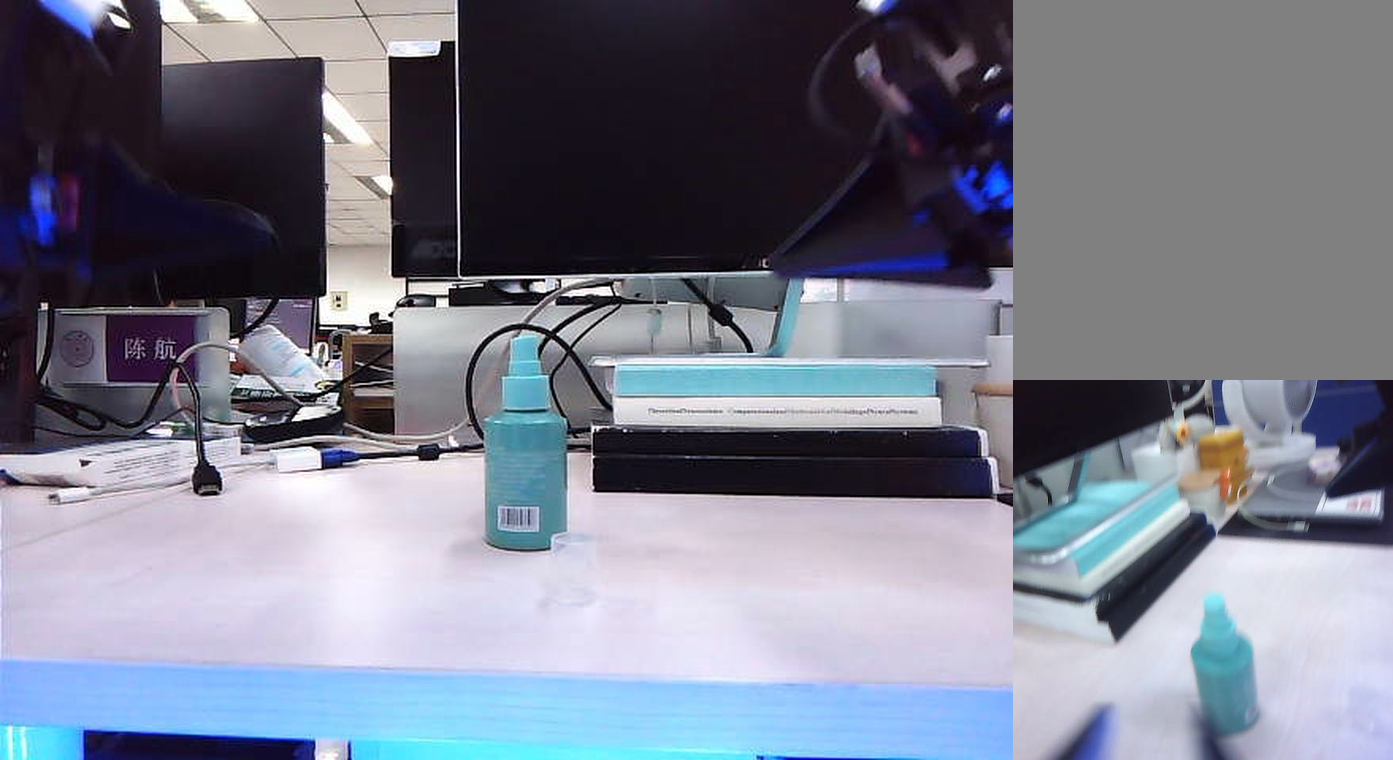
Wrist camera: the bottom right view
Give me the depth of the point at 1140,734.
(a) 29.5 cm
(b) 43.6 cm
(a)
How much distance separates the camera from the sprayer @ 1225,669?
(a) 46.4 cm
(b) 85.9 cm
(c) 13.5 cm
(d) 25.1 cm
(d)
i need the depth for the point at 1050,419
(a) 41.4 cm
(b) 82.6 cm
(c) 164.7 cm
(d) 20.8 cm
(a)
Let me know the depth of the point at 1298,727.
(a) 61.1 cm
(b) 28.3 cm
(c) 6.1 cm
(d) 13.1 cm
(b)
